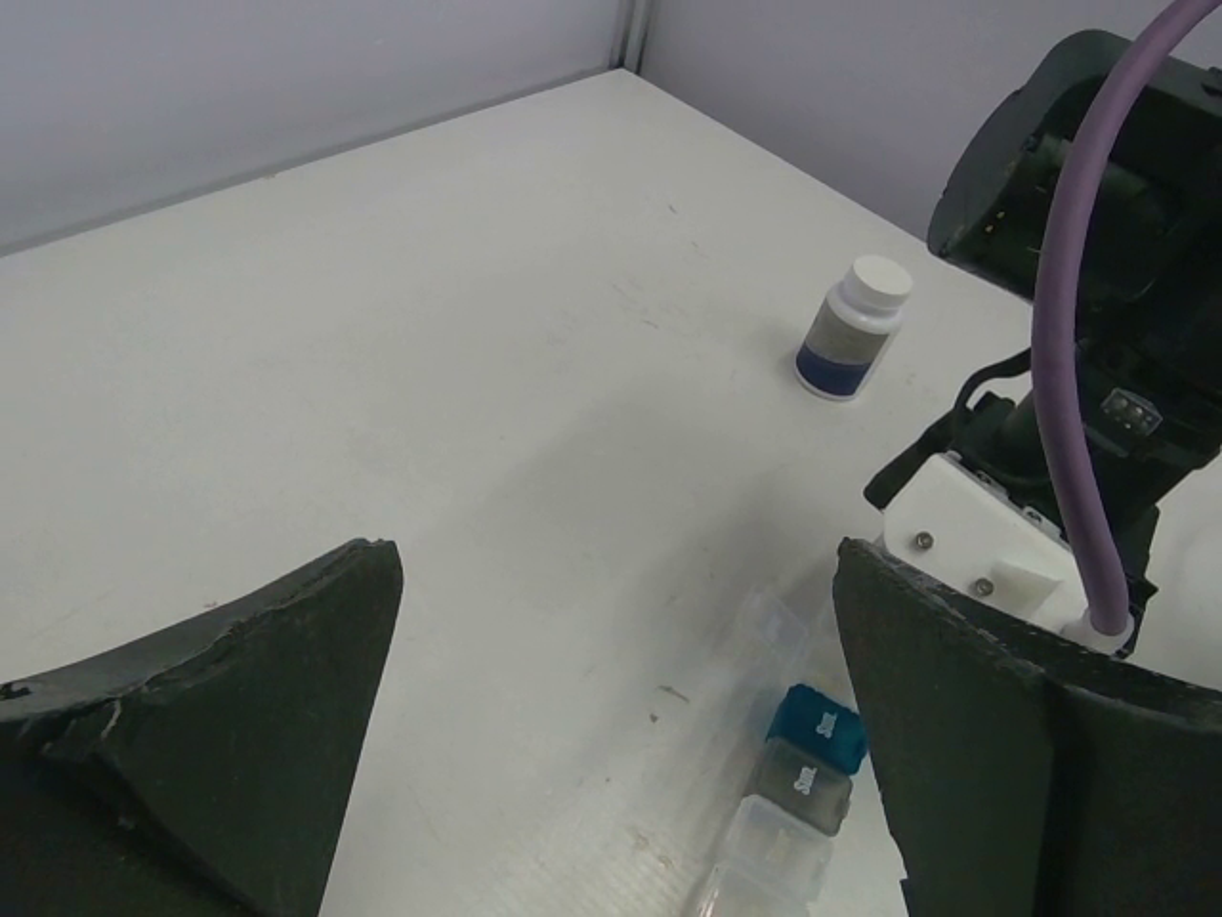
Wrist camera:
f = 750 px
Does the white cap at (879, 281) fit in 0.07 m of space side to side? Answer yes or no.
Yes.
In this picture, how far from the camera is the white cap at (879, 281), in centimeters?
44 cm.
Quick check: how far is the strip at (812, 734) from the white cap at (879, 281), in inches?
10 in.
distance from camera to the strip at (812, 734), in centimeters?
33 cm.
